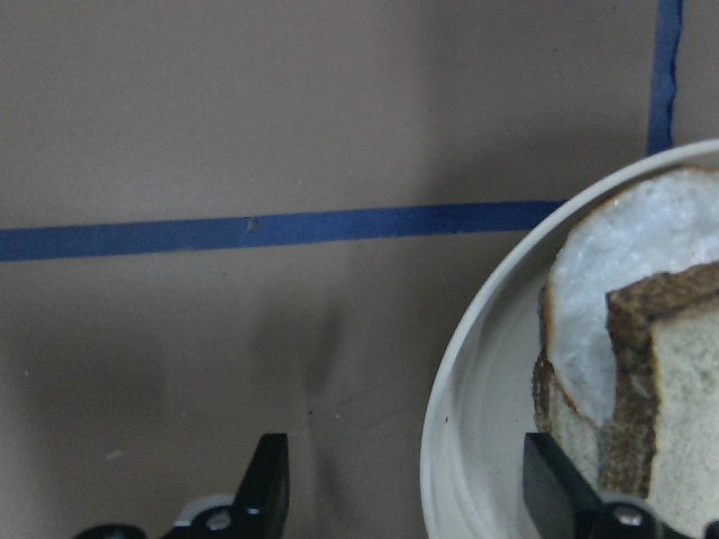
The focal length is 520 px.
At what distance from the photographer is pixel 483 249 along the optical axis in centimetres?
18.0

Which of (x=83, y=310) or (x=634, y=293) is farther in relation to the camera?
(x=83, y=310)

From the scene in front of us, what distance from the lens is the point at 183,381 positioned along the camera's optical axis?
176mm

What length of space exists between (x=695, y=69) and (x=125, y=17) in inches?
7.28

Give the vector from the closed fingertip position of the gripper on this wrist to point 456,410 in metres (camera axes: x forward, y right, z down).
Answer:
(0.015, 0.019, -0.011)

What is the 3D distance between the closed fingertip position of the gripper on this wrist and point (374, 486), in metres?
0.041

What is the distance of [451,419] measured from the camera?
17.4 cm

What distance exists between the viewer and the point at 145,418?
0.177 meters

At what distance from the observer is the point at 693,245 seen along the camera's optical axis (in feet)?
0.531

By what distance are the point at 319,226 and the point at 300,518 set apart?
10.9cm

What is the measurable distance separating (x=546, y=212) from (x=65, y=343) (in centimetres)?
16.6

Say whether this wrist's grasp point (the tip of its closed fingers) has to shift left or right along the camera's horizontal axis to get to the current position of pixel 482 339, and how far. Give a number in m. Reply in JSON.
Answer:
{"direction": "right", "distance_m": 0.028}

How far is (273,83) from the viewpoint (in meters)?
0.160

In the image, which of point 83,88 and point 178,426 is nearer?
point 83,88

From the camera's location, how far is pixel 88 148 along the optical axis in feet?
0.516

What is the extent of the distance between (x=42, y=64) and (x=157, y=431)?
121 mm

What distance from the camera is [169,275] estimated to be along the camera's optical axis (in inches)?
6.63

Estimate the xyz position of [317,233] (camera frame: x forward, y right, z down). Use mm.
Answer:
(172, -15, -13)

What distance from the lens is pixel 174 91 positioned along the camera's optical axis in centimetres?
15.7

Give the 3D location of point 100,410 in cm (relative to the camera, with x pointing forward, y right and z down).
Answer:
(17.5, -8.8, 4.7)

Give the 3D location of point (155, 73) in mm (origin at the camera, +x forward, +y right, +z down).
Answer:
(156, -62, -59)

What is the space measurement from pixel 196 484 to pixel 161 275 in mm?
76

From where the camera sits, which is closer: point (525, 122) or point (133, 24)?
point (133, 24)

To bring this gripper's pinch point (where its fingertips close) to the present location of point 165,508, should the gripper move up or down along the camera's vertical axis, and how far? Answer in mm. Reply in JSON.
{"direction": "down", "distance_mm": 27}

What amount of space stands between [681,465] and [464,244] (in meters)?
0.092
